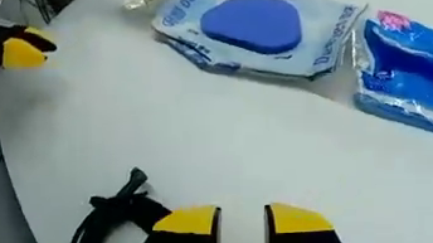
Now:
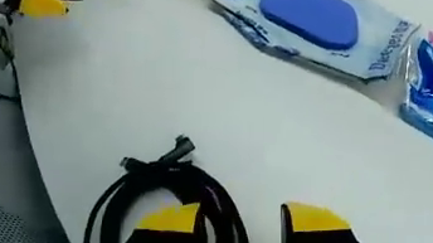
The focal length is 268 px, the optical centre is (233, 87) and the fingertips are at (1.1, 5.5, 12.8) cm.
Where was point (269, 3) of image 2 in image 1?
[210, 21]
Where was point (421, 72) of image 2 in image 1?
[372, 55]
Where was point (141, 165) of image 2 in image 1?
[104, 201]
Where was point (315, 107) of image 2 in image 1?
[263, 116]
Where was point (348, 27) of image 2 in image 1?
[290, 27]
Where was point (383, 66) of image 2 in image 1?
[327, 58]
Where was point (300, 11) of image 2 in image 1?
[240, 23]
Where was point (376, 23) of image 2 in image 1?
[322, 16]
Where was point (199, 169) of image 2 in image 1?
[150, 199]
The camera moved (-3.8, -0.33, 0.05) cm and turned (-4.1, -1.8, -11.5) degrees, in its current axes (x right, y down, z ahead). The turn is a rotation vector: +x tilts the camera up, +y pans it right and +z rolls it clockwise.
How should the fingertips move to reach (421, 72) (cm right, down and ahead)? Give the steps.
Match in image 1: (372, 55)
Lens distortion: too large to triangulate
Depth ~ 18.4 cm
Right of the camera ~ 15.7 cm
Down from the camera ~ -1.2 cm
From the fingertips = (right, down, depth) - fingertips = (15.7, -1.2, 18.4) - (1.1, 5.5, 12.8) = (14.6, -6.7, 5.6) cm
Would the fingertips close on that exact spot? no
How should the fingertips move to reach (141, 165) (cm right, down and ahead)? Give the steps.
Match in image 1: (104, 201)
Lens distortion: too large to triangulate
Depth ~ 17.8 cm
Right of the camera ~ -6.6 cm
Down from the camera ~ 5.6 cm
From the fingertips = (right, down, depth) - fingertips = (-6.6, 5.6, 17.8) - (1.1, 5.5, 12.8) = (-7.7, 0.1, 5.0) cm
Would the fingertips close on that exact spot? no
